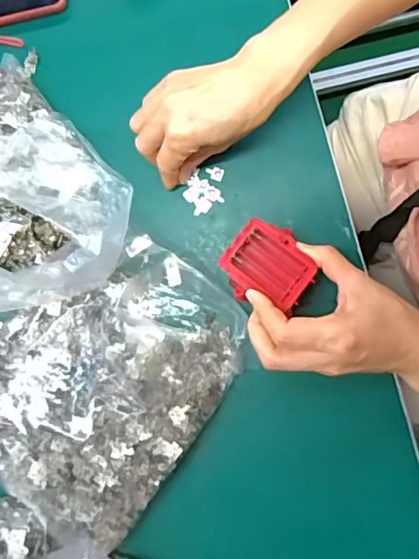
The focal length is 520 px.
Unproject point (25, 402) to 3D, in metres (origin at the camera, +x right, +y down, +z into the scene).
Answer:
(-0.134, 0.085, 0.410)

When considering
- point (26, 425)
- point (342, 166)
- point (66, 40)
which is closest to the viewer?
point (26, 425)

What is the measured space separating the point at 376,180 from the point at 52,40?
0.36 metres

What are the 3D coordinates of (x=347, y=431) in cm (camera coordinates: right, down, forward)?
(11.0, 11.4, 44.2)

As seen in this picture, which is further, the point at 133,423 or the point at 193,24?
the point at 193,24

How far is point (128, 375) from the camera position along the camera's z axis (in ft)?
1.43

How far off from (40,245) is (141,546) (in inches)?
9.71

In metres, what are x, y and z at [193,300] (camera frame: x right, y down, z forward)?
(-0.013, 0.013, 0.447)

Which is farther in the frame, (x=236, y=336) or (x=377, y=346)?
(x=236, y=336)

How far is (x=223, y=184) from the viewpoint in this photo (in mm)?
452

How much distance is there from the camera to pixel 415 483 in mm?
429

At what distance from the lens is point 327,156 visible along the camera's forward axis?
45.2cm

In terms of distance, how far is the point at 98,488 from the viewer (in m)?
0.41

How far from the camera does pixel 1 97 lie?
42.7cm

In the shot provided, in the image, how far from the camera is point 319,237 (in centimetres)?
44.6

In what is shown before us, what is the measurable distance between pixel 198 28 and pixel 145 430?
369mm

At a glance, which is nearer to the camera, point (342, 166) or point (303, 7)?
point (303, 7)

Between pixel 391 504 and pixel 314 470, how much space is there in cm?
6.0

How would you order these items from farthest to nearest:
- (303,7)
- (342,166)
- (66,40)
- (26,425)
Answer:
(342,166) > (66,40) > (26,425) > (303,7)

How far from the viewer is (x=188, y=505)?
0.45 metres

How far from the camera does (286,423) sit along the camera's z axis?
44.9cm

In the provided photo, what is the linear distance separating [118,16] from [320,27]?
220 millimetres
